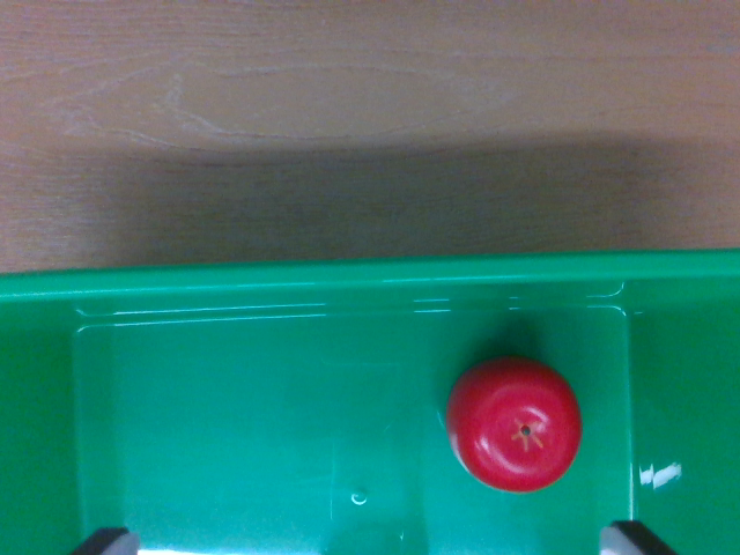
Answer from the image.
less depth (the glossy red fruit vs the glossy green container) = glossy red fruit
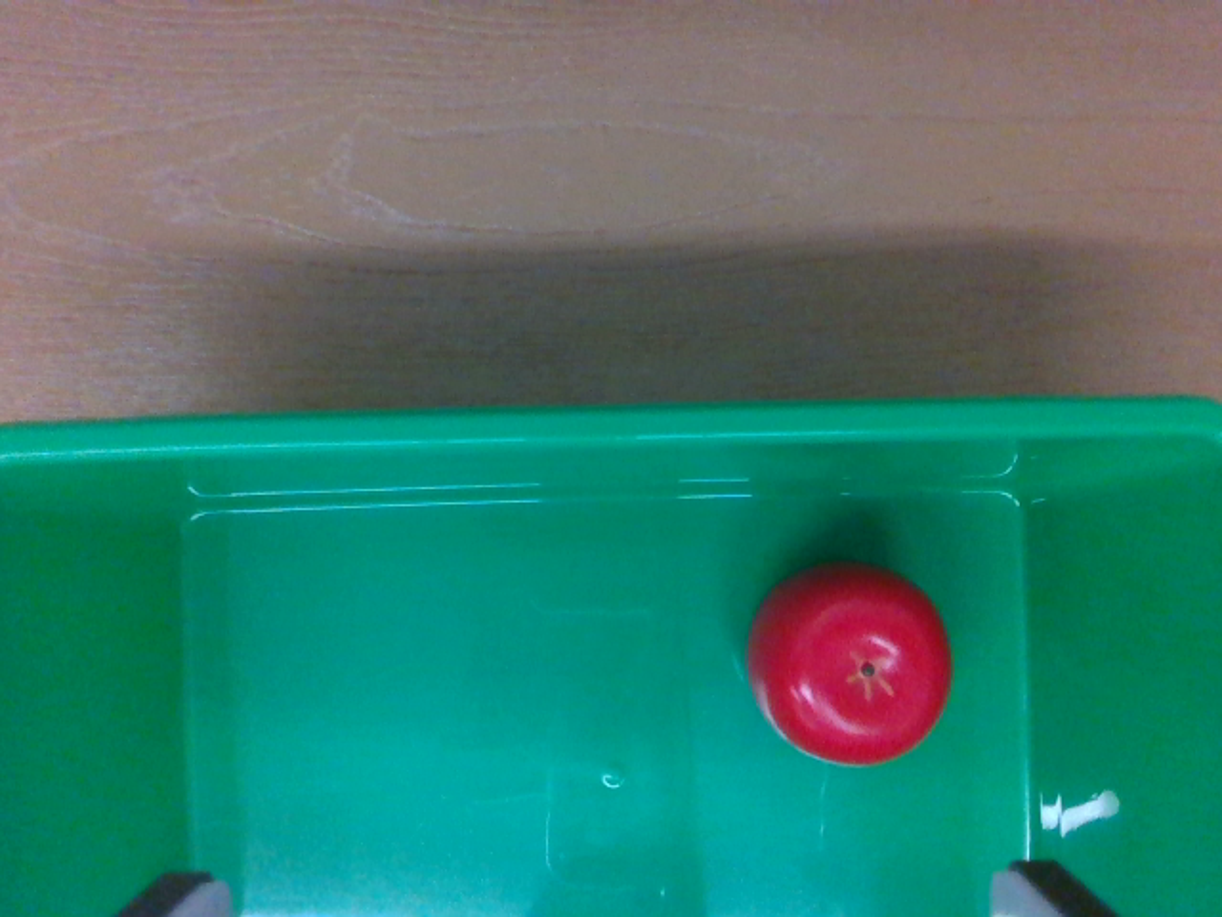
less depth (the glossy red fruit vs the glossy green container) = glossy red fruit
